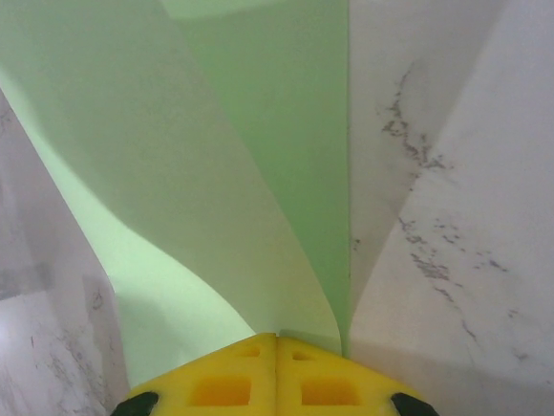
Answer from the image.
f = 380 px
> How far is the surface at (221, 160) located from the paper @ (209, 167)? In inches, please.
0.2 inches
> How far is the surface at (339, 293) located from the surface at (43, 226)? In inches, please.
5.8 inches
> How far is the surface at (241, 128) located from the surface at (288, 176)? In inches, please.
0.6 inches
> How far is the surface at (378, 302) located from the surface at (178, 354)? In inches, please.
2.7 inches
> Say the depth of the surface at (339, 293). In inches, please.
2.8 inches
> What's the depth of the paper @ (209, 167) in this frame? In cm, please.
8.8 centimetres
